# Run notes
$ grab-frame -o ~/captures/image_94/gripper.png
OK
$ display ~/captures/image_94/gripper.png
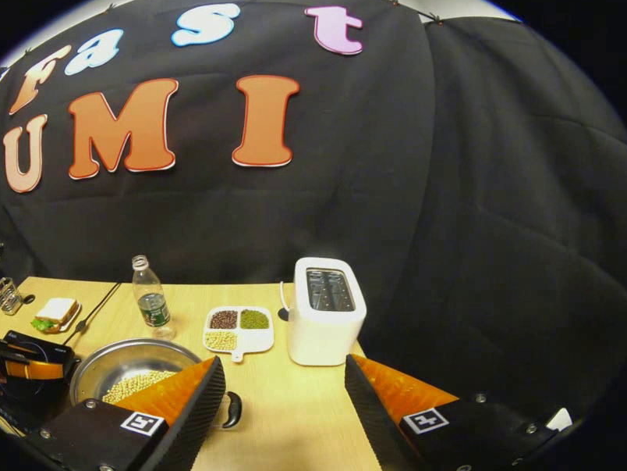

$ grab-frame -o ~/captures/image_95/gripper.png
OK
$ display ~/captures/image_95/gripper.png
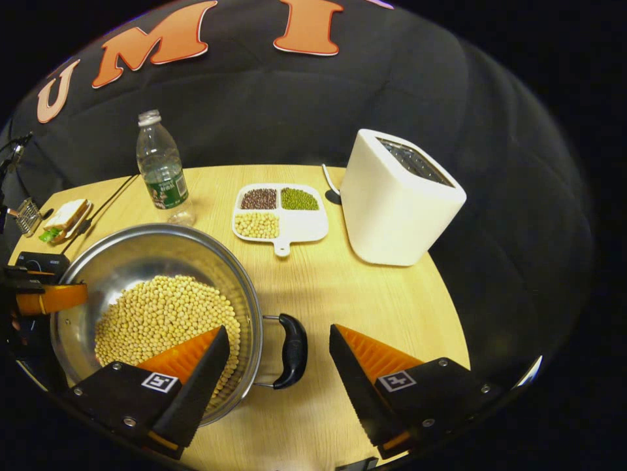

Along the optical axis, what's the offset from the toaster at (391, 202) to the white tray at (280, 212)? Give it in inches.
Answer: 5.2 inches
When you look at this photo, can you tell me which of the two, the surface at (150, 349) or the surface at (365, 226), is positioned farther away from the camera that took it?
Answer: The surface at (365, 226)
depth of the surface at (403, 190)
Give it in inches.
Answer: 8.5 inches
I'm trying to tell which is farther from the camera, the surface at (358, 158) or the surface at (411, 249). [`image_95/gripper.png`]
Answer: The surface at (358, 158)
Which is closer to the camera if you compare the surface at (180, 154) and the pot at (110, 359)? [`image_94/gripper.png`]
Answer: The pot at (110, 359)
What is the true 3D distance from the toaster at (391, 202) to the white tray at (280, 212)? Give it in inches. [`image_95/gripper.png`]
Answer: 7.9 inches
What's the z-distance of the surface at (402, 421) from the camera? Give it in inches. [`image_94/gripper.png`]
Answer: 2.5 inches
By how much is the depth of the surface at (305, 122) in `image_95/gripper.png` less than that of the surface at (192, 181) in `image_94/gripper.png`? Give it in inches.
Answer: 5.3 inches
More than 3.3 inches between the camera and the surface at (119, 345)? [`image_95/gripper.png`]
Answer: Yes
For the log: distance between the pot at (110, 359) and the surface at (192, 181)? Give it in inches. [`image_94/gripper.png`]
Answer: 22.4 inches
